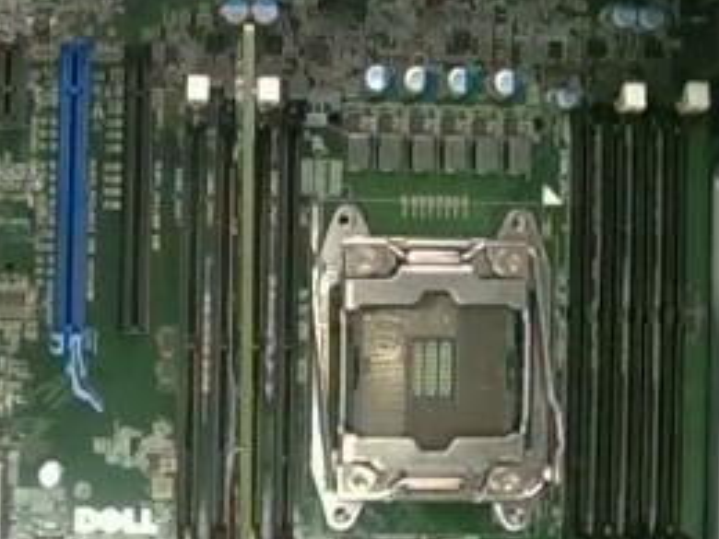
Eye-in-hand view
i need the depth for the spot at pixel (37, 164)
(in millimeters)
Seen from the camera, the spot at pixel (37, 164) lies at a depth of 334 millimeters.

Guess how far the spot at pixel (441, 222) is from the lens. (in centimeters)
Relative to the camera, the spot at pixel (441, 222) sits at a depth of 35.8 centimeters.

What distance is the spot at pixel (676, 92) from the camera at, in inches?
The spot at pixel (676, 92) appears at a camera distance of 14.1 inches.

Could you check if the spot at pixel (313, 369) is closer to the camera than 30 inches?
Yes.

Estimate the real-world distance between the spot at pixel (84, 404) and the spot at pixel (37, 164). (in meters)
The segment joining the spot at pixel (84, 404) and the spot at pixel (37, 164) has a length of 0.078 meters.

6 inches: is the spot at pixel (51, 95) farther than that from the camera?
Yes.

